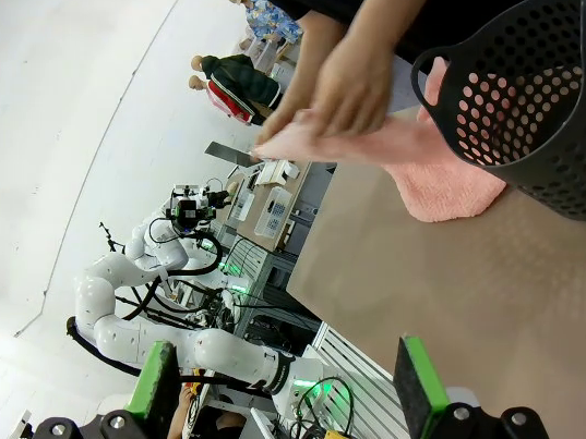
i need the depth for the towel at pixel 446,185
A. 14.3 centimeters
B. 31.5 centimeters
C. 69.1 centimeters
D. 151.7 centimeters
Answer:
C.
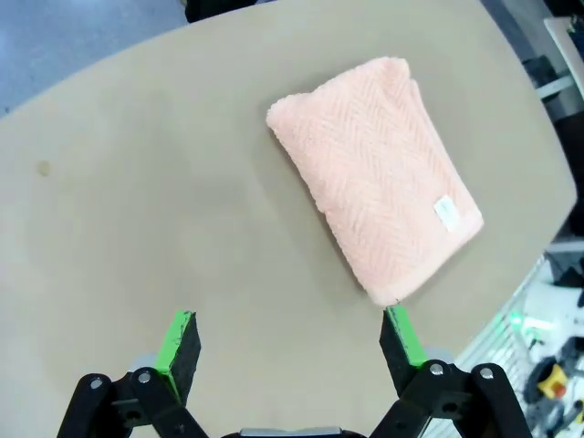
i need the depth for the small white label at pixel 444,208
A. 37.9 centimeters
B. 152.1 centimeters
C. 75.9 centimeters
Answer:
A.
